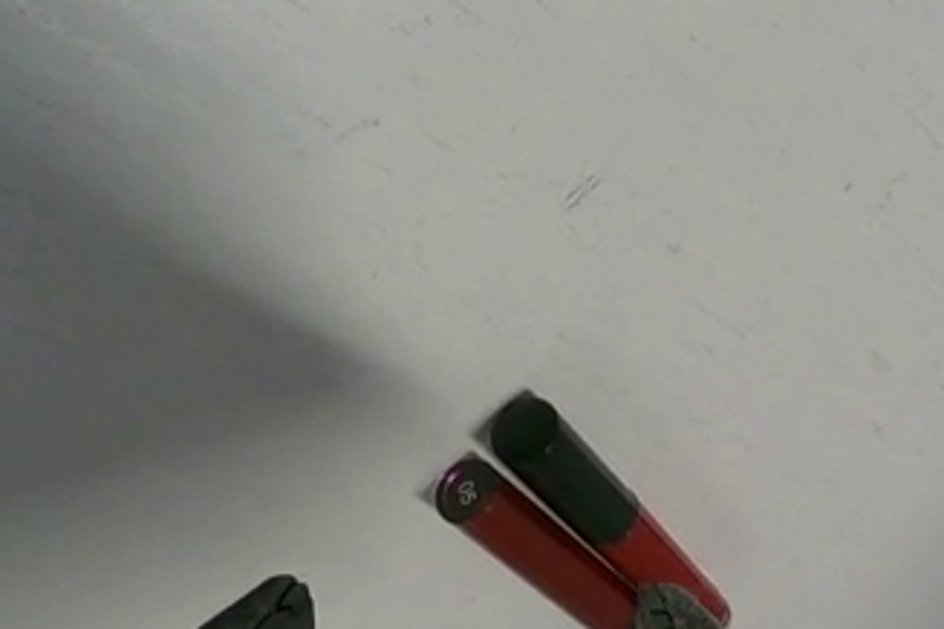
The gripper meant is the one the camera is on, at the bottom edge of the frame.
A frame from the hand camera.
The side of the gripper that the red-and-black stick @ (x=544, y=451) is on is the right.
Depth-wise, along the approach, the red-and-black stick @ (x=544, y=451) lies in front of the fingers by 2.0 in.
